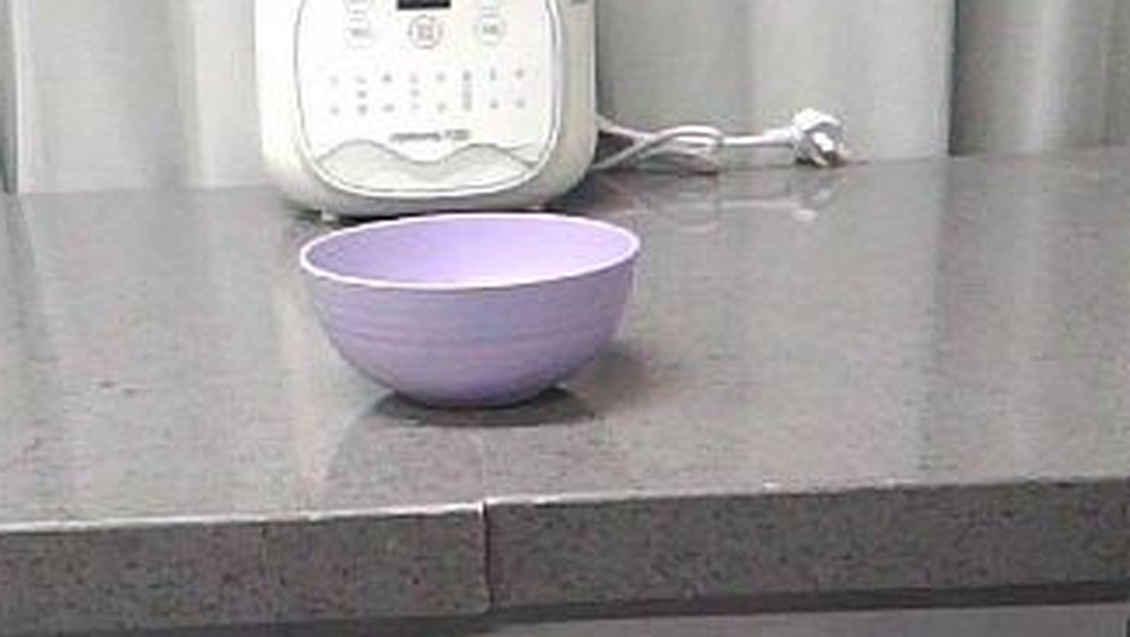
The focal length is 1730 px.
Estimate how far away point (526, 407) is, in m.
0.67
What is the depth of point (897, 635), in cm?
60.6
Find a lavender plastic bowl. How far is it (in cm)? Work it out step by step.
Pixel: (463, 309)
Endpoints: (316, 309), (620, 309)
Size in the image = 620 - 316 = 304 px
Physical size ≈ 11.4 cm
Depth = focal length · physical size / size in the image = 1730 · 11.4 / 304 = 64.9 cm
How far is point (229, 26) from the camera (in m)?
1.14
